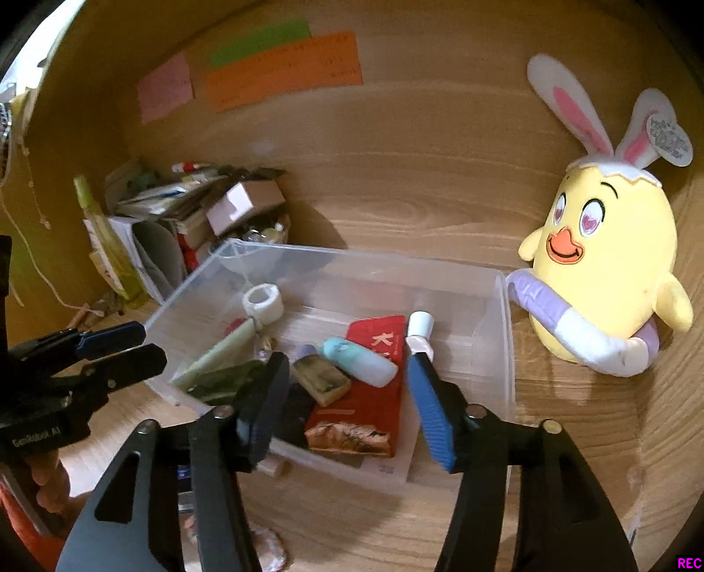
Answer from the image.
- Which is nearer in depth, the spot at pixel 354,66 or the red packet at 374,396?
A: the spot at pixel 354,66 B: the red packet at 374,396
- B
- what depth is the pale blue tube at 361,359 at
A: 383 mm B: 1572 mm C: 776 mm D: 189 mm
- D
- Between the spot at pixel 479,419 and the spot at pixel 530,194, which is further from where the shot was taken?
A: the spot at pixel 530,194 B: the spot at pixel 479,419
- A
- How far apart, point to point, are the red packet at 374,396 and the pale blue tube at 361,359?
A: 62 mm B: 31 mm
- B
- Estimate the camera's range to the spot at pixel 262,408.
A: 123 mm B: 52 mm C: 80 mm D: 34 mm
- C
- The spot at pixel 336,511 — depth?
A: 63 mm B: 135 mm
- B
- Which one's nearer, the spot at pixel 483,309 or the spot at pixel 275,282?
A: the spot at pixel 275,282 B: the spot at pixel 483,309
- B
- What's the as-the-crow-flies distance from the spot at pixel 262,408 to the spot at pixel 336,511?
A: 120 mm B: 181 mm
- A
